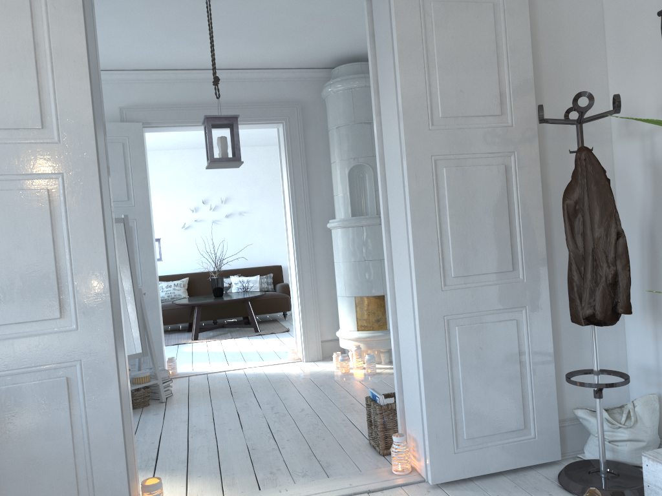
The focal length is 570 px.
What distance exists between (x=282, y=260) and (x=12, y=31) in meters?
7.50

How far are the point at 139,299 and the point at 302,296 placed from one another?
159 centimetres

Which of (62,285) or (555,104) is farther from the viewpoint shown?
(555,104)

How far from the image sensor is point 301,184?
5.52m

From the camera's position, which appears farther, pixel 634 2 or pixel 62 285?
pixel 634 2

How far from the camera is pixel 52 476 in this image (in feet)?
7.09

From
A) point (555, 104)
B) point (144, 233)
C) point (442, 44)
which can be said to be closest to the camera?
point (442, 44)

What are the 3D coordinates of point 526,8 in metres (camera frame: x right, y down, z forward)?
(0.90, -1.16, 2.65)

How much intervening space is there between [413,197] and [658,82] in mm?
1217

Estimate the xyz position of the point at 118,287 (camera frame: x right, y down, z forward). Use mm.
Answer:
(-952, 131, 2568)

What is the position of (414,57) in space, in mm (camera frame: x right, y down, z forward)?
(366, -887, 2523)

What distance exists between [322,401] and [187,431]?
978 millimetres

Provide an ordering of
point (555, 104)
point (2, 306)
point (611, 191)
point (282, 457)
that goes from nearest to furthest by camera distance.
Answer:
point (2, 306) → point (611, 191) → point (555, 104) → point (282, 457)

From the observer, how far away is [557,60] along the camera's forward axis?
279 centimetres

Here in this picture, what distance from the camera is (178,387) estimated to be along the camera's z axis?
4.93 metres

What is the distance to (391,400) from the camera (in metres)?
4.00

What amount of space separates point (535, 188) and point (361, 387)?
2.30m

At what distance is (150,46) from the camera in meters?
4.56

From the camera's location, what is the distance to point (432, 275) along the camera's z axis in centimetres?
255

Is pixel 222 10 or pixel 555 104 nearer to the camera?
pixel 555 104

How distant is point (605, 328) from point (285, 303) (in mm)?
6102

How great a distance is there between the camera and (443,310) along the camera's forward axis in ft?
8.42

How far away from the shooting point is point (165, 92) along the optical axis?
17.3ft
